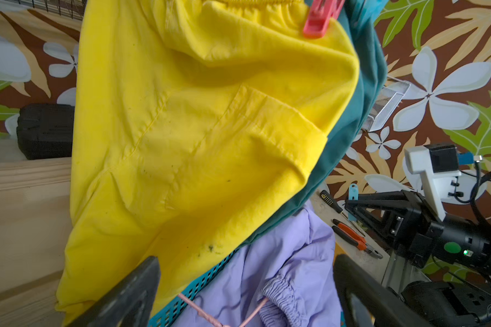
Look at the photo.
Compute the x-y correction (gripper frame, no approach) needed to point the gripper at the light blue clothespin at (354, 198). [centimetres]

17cm right / 10cm down

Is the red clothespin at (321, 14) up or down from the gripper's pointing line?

up

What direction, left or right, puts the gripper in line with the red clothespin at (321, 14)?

right

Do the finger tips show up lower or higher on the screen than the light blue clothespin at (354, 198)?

lower

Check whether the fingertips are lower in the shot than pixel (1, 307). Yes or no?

no

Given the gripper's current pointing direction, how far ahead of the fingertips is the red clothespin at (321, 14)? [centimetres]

7cm

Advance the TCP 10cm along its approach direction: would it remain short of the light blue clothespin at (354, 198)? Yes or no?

yes

